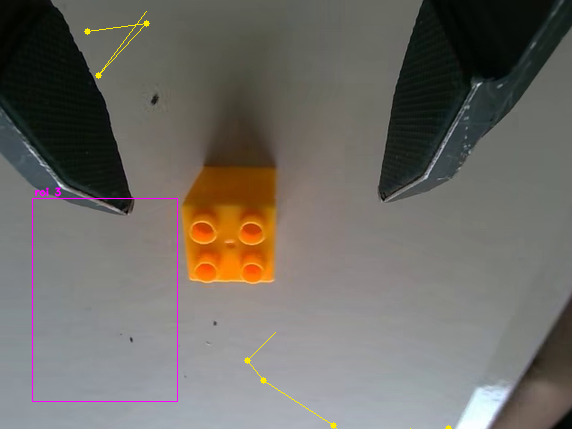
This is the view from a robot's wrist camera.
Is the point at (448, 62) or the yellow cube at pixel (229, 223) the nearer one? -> The point at (448, 62).
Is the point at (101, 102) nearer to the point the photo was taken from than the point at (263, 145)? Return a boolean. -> True
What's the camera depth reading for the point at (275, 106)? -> Approximately 5.6 inches.
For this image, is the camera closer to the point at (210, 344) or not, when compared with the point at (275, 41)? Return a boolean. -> False
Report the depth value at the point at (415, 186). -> Approximately 3.3 inches.
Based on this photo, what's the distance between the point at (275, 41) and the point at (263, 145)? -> Approximately 1.6 inches.
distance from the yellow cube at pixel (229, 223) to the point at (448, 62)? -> Approximately 3.4 inches.
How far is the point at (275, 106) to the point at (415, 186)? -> Approximately 3.1 inches.
